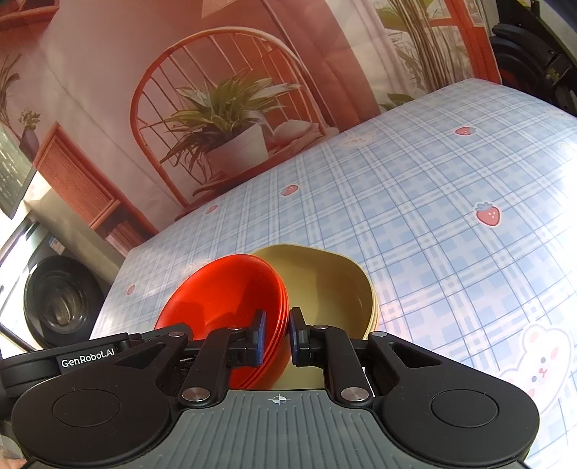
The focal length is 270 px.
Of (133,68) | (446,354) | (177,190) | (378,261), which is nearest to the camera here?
(446,354)

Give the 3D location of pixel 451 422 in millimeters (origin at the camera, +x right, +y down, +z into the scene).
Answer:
(37, 37, 40)

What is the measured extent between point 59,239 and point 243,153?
1.259 metres

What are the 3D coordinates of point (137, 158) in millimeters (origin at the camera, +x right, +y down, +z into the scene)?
(-340, -227, 570)

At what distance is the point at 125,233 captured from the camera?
70.9cm

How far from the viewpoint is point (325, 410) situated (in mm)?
51

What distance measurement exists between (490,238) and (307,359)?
0.635 ft

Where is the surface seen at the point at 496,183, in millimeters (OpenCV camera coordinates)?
(222, -69, 198)

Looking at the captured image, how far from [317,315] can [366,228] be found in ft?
0.341

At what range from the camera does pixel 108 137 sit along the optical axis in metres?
0.518

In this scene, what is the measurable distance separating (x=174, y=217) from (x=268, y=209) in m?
0.403

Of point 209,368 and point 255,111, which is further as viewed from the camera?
point 255,111

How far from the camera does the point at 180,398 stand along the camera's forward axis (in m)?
0.054

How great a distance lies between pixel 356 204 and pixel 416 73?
446 millimetres

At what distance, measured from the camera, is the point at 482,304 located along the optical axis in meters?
0.150

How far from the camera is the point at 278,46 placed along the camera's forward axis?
1.394 feet

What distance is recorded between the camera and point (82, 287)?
115.6 centimetres

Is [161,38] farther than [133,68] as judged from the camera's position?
No

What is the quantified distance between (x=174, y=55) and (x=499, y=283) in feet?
2.054

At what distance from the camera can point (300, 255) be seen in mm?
239

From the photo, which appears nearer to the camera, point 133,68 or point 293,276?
point 293,276

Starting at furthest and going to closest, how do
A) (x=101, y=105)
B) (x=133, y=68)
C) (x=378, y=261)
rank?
(x=101, y=105) → (x=133, y=68) → (x=378, y=261)

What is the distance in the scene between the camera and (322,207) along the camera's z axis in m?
0.327
